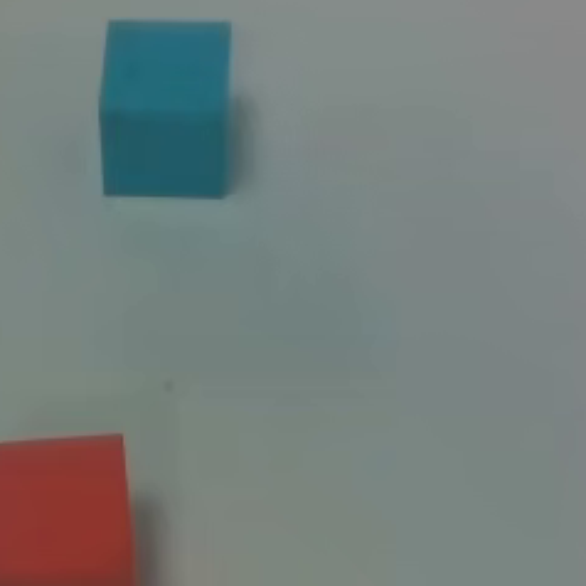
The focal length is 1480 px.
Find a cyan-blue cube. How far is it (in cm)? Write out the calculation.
Location: (166, 109)
Endpoints: (166, 20), (166, 195)
Size in pixels = 195 - 20 = 175 px
Physical size ≈ 5.5 cm
Distance = focal length * physical size / size in pixels = 1480 * 5.5 / 175 = 46.5 cm
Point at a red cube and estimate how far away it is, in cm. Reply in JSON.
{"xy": [55, 537], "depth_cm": 36.5}
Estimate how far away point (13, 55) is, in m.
0.537
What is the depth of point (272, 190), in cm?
48.7
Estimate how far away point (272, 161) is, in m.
0.495
